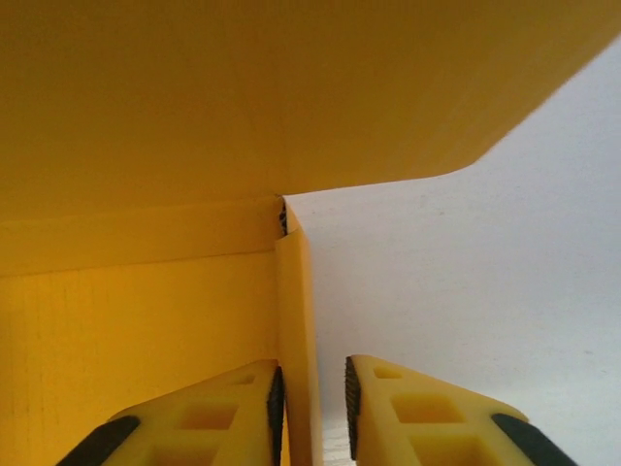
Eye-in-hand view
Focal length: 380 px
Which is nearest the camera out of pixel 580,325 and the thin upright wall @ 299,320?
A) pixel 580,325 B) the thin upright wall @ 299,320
B)
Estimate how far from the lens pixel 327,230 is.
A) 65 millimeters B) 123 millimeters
B)
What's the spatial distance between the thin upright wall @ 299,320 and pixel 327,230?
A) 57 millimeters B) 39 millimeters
B)
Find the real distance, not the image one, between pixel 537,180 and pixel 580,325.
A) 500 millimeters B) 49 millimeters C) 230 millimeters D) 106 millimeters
B)
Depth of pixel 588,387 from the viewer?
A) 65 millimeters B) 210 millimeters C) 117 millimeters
C)
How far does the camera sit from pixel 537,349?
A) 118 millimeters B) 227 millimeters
A)
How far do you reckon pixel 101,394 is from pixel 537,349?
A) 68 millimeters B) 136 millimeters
B)
